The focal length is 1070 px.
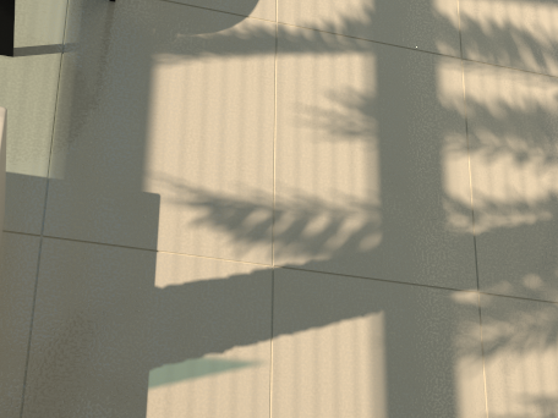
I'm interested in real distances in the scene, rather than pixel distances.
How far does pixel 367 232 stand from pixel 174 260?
77 centimetres

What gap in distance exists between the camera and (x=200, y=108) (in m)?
4.23

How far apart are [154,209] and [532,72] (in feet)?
6.15

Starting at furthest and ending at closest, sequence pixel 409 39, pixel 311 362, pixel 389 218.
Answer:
pixel 409 39 > pixel 389 218 > pixel 311 362

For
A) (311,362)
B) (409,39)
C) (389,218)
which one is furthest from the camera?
(409,39)

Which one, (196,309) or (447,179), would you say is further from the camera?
(447,179)

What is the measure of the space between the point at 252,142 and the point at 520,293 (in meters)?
1.20

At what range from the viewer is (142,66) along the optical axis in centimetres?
426

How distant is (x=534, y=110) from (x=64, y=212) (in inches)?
81.5

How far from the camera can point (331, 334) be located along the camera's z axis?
12.7 feet

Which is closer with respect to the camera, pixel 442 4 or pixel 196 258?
pixel 196 258

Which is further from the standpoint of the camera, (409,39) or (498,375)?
(409,39)

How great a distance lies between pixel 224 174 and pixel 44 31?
0.87 metres

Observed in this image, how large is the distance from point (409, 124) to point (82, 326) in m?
1.62

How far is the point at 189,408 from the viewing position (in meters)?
3.59

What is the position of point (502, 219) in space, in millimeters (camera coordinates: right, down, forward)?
(907, 41, 4316)

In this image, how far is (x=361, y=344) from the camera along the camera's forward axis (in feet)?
12.7

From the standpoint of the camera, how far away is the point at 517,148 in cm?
452

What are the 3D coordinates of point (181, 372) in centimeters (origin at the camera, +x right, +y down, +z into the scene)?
(-33, 56, 365)

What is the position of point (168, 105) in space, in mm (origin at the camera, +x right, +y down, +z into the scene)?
(-417, -384, 4196)

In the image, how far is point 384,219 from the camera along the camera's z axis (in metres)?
4.17

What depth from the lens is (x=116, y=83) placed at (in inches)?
165

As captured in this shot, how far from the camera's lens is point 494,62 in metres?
4.74
